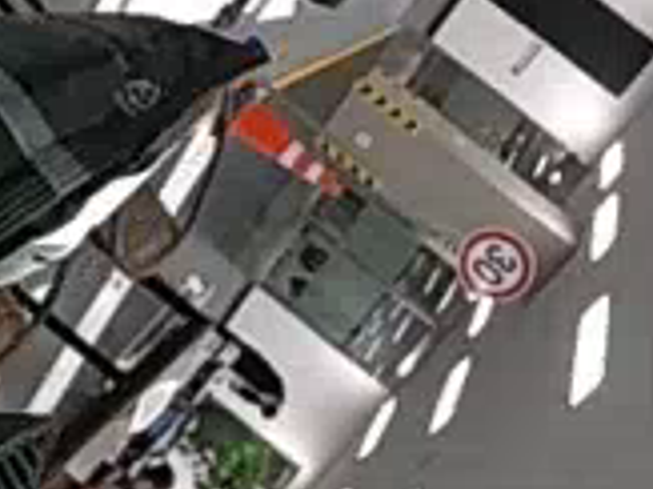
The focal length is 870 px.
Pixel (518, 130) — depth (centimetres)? around 943.5 centimetres
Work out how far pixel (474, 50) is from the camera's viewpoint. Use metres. around 9.318 metres
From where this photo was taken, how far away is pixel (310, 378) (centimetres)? around 1185.6 centimetres
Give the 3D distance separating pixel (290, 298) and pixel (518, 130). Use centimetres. around 426.4 centimetres
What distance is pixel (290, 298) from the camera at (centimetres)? around 1214.9 centimetres
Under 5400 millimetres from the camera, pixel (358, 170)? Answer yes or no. no
